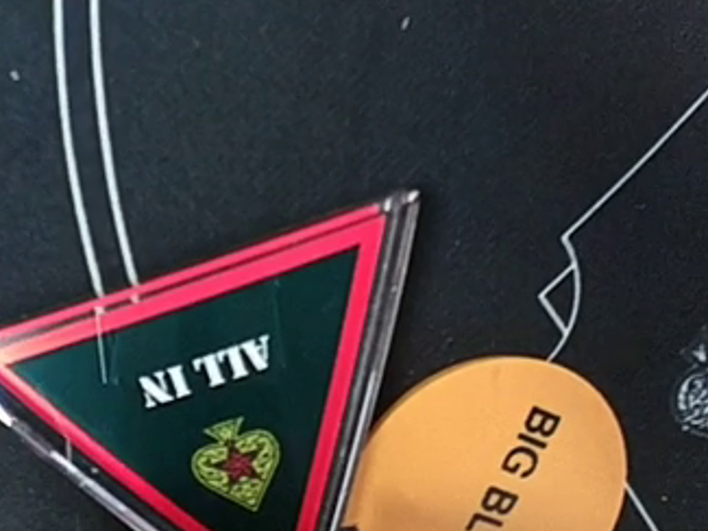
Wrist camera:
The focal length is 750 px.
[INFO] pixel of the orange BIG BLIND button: (489, 492)
